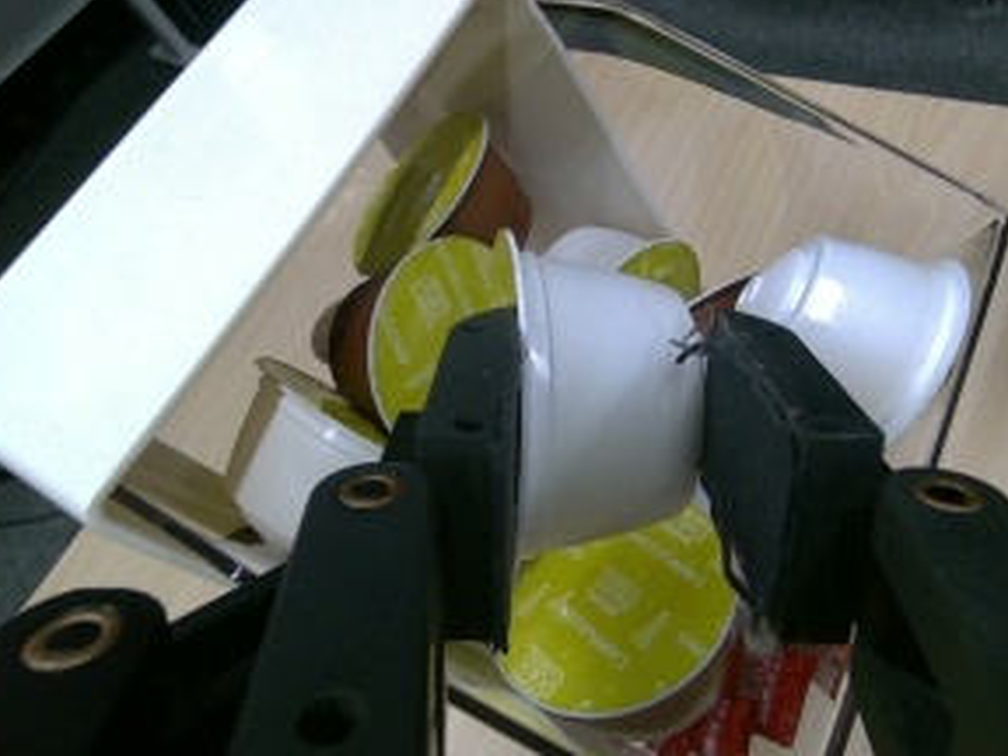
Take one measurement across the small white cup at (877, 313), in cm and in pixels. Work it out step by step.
Physical size ≈ 3.8 cm
Edges: (802, 245), (945, 374)
Size in the image = √((945 - 802)² + (374 - 245)²) = 193 px
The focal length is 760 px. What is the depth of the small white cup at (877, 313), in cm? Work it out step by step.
Distance = focal length · physical size / size in the image = 760 · 3.8 / 193 = 15.0 cm
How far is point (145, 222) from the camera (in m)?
0.149
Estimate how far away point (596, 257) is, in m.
0.205
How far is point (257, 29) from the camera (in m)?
0.173
